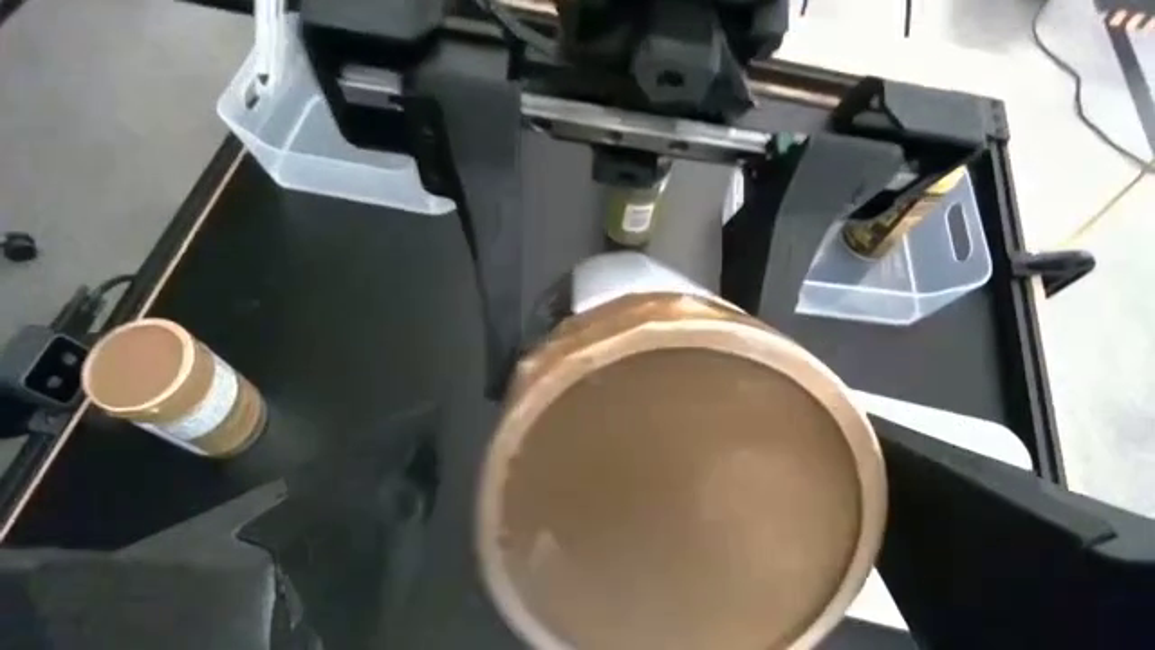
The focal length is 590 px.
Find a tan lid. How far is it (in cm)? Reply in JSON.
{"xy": [683, 497], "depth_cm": 8.4}
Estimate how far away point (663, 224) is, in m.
0.55
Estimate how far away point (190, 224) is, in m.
0.51
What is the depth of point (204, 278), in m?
0.49
